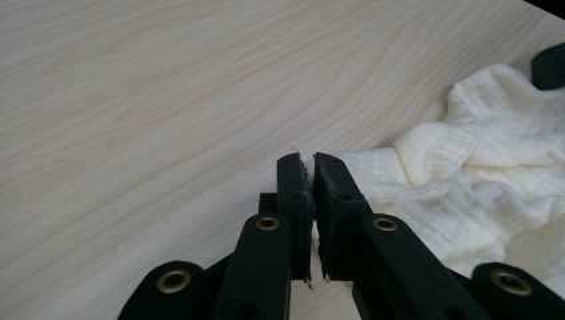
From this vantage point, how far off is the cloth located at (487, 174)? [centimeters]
17.9 cm
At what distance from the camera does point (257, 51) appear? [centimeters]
23.4 cm
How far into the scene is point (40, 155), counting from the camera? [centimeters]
16.8 cm
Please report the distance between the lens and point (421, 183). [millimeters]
167 mm
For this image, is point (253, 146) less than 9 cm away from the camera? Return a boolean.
false
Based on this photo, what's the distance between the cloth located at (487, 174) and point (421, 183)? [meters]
0.049 m
